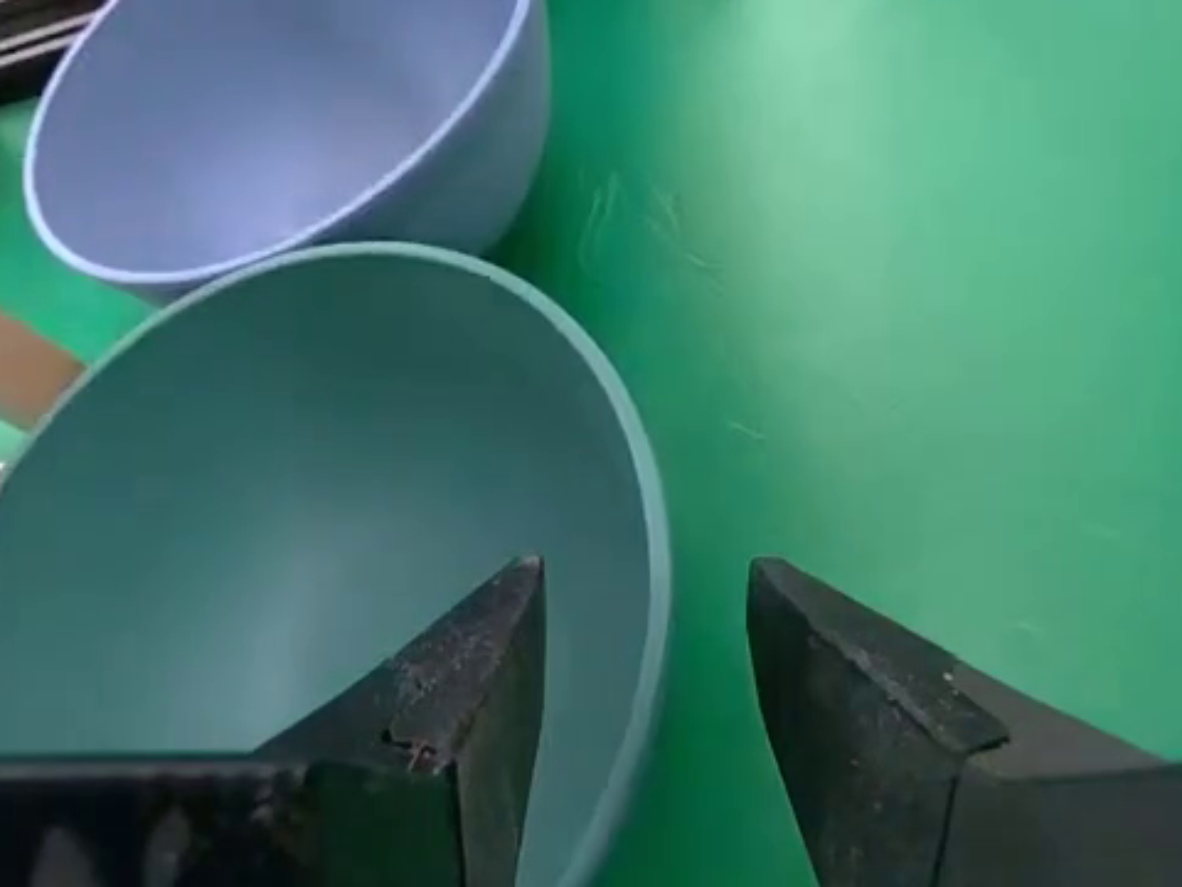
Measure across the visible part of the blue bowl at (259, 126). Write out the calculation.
True span: about 14.0 cm
Opposite edges: (28, 151), (540, 151)
Span in the image = 540 - 28 = 512 px
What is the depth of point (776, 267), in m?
0.21
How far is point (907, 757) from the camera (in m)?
0.07
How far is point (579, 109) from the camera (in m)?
0.26
